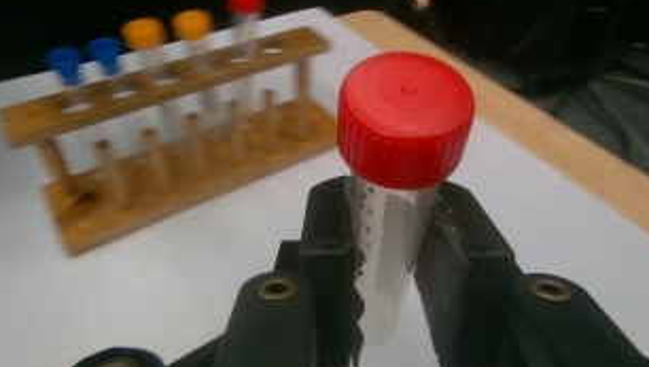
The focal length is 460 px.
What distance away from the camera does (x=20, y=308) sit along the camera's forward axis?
293 mm

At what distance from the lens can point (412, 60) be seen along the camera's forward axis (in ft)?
0.201

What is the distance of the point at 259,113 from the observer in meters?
0.423

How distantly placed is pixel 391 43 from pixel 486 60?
1078 millimetres

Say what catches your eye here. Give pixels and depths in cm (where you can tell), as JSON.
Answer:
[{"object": "wooden rack", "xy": [168, 162]}, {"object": "red cap", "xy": [406, 117], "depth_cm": 5.5}]

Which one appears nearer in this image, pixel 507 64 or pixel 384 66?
pixel 384 66

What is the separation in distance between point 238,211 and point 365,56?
27.3 cm

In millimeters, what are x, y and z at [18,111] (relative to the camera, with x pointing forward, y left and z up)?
(298, 194, 46)

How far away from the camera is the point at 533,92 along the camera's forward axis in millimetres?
1554

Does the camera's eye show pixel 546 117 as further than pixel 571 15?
No

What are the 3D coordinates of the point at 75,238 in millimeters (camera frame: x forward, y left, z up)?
(317, 169, -38)

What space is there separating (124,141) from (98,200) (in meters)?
0.087

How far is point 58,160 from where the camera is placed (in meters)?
0.321

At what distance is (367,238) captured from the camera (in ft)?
0.255

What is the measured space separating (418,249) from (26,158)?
1.344 feet

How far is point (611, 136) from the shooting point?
4.889ft

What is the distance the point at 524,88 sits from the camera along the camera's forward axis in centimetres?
154.2

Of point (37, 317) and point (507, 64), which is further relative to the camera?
point (507, 64)
